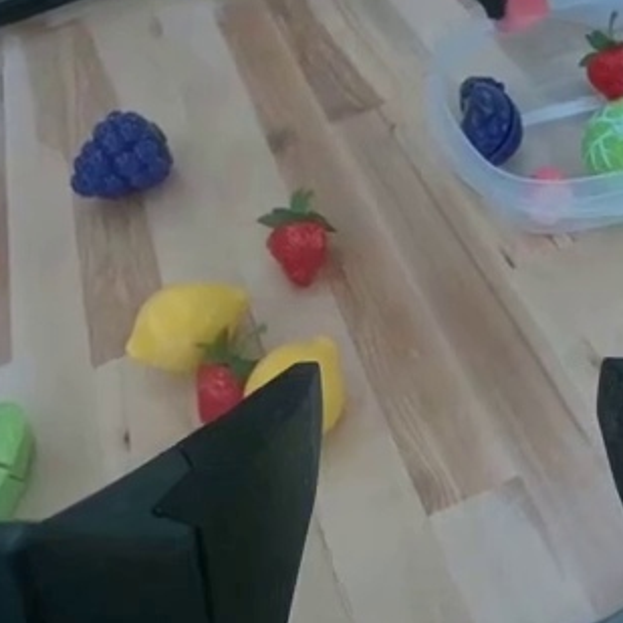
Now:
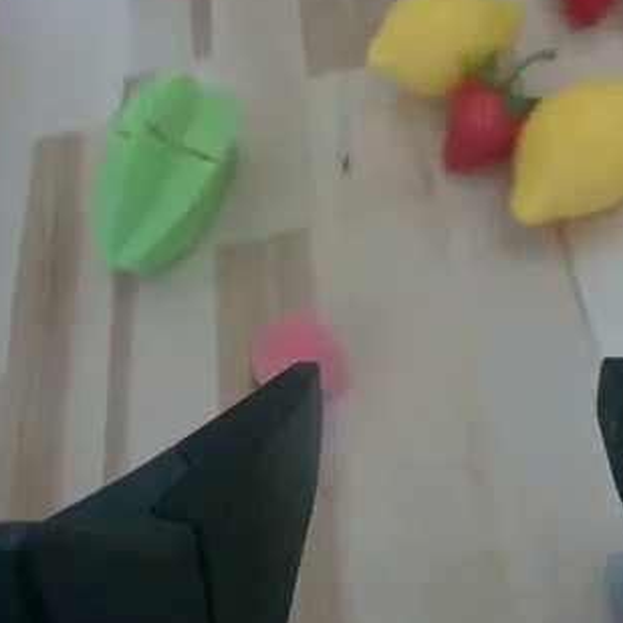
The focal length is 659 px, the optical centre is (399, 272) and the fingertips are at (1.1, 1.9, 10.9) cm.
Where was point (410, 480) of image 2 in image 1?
out of view
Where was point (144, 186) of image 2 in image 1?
out of view
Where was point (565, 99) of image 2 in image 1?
[273, 360]
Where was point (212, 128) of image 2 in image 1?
[2, 436]
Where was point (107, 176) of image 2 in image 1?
out of view
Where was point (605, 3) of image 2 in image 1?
[311, 272]
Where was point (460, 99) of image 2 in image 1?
[200, 376]
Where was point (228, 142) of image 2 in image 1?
[20, 443]
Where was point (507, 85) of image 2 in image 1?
[239, 352]
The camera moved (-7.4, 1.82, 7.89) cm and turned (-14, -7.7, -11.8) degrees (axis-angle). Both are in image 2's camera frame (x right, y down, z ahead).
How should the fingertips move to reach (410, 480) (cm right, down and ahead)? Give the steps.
In image 1: out of view, so can't triangulate
Depth by eye: about 21.4 cm
Right of the camera = (x - centre x) * depth / focal length = (410 - 399) * 21.4 / 659 = 0.4 cm
Down from the camera = (y - centre y) * depth / focal length = (480 - 272) * 21.4 / 659 = 6.8 cm
From the fingertips = (right, down, depth) - fingertips = (0.4, 6.8, 21.4) - (1.1, 1.9, 10.9) = (-0.7, 4.9, 10.5) cm
Between the fingers? no
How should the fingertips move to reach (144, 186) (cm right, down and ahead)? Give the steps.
In image 1: out of view, so can't triangulate
Depth by eye: about 24.0 cm
Right of the camera = (x - centre x) * depth / focal length = (144 - 399) * 24.0 / 659 = -9.3 cm
Down from the camera = (y - centre y) * depth / focal length = (186 - 272) * 24.0 / 659 = -3.1 cm
From the fingertips = (right, down, depth) - fingertips = (-9.3, -3.1, 24.0) - (1.1, 1.9, 10.9) = (-10.4, -5.0, 13.1) cm
Between the fingers? no
